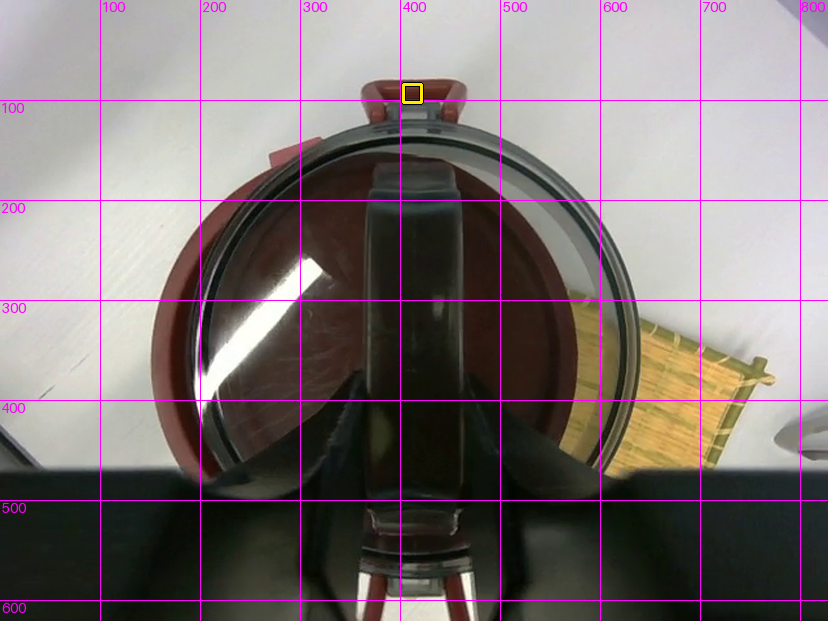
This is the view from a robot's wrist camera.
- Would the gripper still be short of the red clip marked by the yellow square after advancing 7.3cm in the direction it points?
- yes
